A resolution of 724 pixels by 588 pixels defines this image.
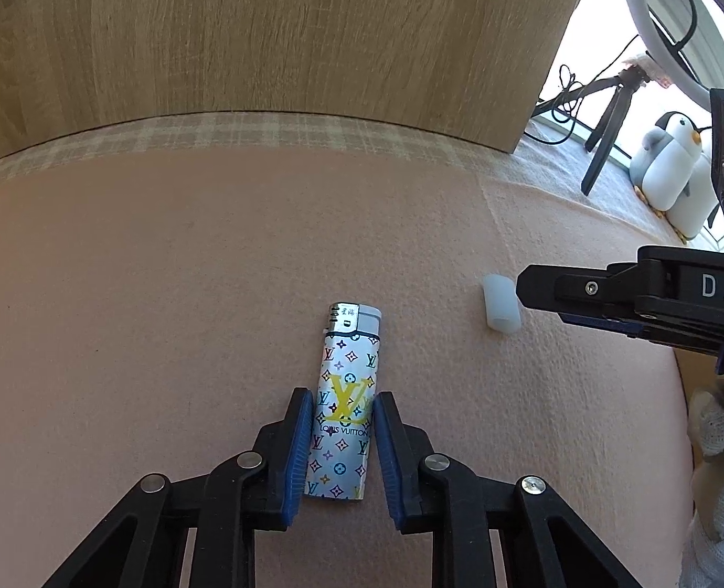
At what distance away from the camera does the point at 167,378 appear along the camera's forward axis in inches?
4.16

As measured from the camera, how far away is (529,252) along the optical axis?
0.198 metres

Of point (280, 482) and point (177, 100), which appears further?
point (177, 100)

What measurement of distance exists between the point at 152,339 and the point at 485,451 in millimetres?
150

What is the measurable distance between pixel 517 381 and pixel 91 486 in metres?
0.199

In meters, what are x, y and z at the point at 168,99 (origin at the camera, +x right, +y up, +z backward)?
(-0.150, 0.159, -0.190)

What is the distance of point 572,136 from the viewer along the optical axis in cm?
39.6

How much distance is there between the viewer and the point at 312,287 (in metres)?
0.142

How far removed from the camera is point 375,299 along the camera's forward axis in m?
0.147

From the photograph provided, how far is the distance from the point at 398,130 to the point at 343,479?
236 mm

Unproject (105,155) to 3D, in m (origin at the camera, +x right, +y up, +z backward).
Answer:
(-0.170, 0.098, -0.152)

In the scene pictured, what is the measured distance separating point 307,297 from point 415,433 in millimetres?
74

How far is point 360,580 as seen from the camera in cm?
8.6

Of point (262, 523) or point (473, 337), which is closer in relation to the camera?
point (262, 523)

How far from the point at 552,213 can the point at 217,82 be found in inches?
11.43

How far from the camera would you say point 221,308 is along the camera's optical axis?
0.126 meters

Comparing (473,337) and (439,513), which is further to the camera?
(473,337)

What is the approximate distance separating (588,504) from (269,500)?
0.178 m

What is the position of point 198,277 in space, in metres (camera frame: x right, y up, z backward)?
(-0.072, 0.008, -0.130)

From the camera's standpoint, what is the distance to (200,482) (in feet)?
0.222

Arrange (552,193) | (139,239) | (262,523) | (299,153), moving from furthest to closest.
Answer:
(552,193)
(299,153)
(139,239)
(262,523)

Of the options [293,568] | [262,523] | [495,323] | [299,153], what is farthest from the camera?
[299,153]

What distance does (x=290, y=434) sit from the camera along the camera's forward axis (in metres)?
0.086
